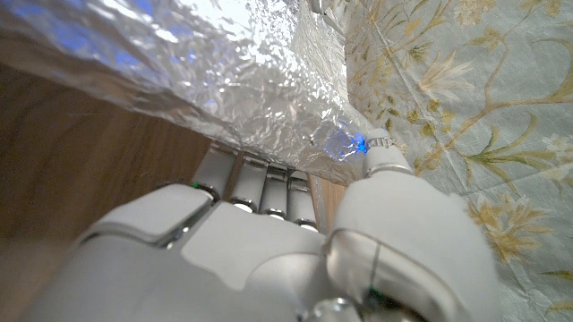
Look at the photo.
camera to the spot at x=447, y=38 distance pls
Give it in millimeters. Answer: 464 millimeters
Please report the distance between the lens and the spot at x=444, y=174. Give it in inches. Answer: 16.5 inches
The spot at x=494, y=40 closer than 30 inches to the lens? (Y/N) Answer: Y
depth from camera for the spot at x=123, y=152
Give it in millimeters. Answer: 150 millimeters
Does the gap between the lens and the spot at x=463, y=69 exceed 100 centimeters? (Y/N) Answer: N
